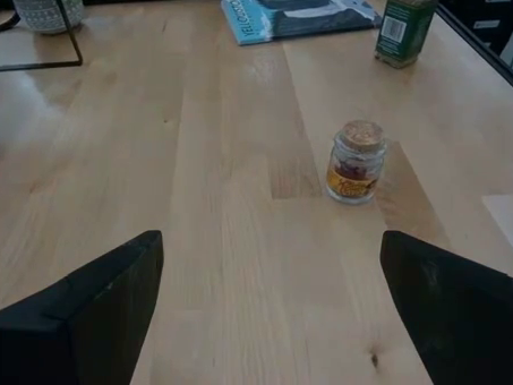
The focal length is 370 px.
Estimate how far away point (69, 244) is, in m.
0.278
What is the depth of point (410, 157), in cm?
33.1
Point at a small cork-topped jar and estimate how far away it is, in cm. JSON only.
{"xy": [356, 162], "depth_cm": 27.0}
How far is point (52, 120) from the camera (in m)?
0.392
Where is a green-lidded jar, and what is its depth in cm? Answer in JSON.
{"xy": [405, 23], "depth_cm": 41.2}
